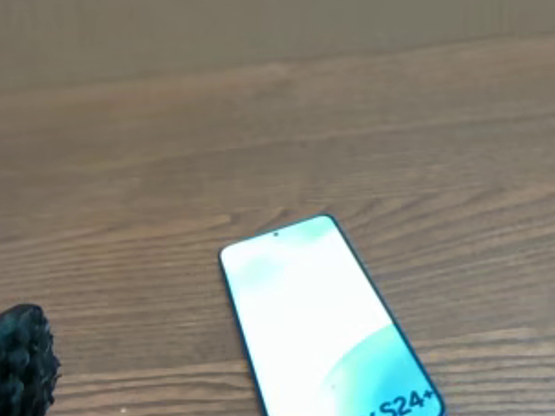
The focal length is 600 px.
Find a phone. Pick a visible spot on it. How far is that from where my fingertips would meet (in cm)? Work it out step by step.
Where the fingertips would meet: pixel (338, 338), depth ≈ 9.5 cm
Phone: pixel (352, 402), depth ≈ 26.3 cm
Ahead = object depth - fingertip depth = 26.3 - 9.5 = 16.8 cm
Right of the fingertips ≈ 0.5 cm
Down from the fingertips ≈ 8.8 cm
Straight-line distance = √(ahead² + right² + down²) = √(16.8² + 0.5² + 8.8²) = 19.0 cm
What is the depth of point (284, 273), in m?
0.338
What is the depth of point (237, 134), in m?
0.502
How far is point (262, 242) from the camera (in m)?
0.362
